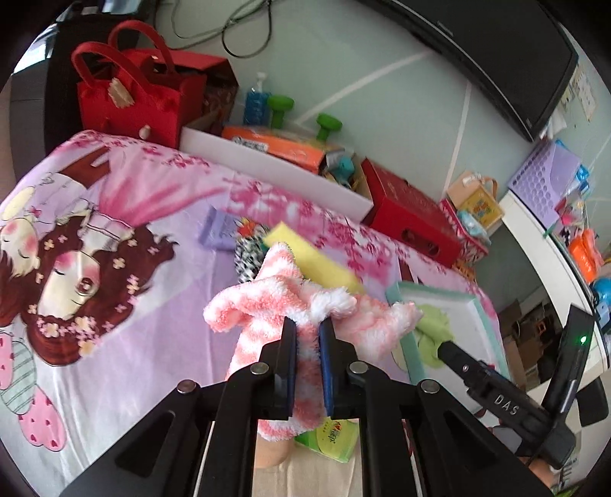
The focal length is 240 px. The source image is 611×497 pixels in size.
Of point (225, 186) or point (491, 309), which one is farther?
point (491, 309)

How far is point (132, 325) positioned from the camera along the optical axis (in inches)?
6.41

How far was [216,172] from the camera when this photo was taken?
353 millimetres

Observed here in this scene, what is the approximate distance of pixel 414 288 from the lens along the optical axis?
1.179 feet

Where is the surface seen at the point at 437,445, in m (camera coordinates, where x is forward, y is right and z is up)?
(0.039, 0.034, -0.047)

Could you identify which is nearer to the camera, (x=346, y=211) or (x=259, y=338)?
(x=259, y=338)

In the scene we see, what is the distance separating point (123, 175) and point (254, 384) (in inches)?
14.02

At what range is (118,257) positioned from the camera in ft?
0.628

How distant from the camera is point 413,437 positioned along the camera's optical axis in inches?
2.13

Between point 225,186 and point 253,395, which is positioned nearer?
point 253,395

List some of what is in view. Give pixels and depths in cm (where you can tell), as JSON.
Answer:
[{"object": "fluffy pink-and-white sock", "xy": [267, 302], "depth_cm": 11.2}, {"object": "red felt bag", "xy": [130, 99]}]

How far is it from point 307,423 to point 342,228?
1.163 feet

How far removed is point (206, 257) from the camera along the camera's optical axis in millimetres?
246

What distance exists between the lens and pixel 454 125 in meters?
0.551

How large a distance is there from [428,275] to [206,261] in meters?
0.423

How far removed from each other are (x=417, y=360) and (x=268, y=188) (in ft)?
1.165

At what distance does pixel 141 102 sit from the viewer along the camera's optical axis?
10.76 inches

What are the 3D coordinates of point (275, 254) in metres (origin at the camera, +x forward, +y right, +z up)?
(0.141, -0.018, 0.005)
